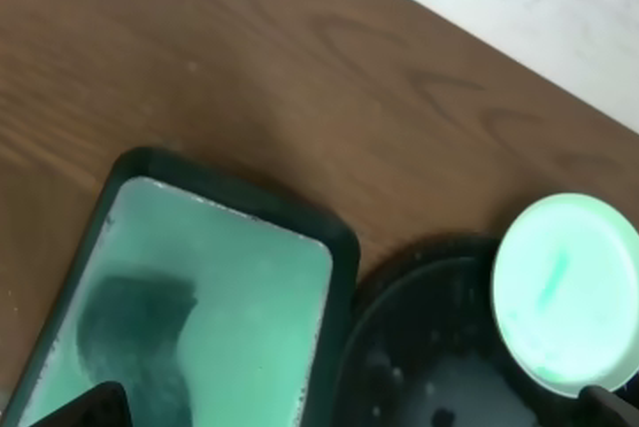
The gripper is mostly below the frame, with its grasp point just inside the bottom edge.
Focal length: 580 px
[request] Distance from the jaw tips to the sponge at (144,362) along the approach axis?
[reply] 8.8 in.
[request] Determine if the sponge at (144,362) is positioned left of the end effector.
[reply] Yes.
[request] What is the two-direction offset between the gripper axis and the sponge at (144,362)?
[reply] 5.4 in left, 7.2 in down.
